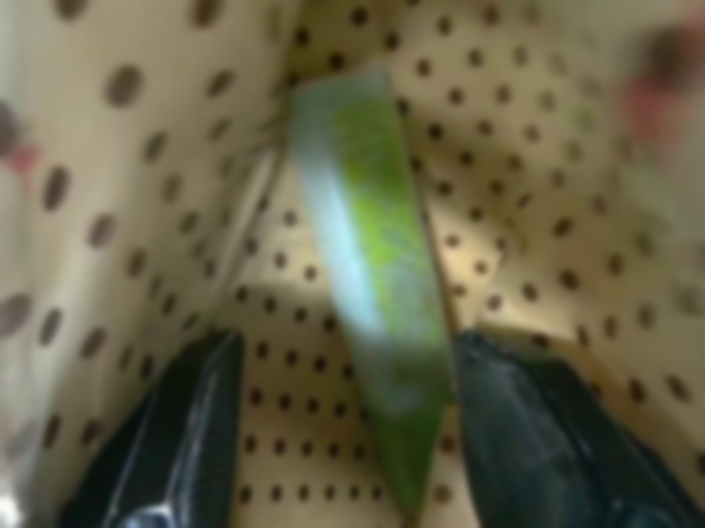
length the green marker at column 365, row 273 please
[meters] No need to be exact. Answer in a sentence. That's around 0.08 metres.
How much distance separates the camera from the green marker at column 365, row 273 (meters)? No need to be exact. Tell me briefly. 0.10 metres.
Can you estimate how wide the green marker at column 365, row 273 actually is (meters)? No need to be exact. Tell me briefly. Looks like 0.02 metres.
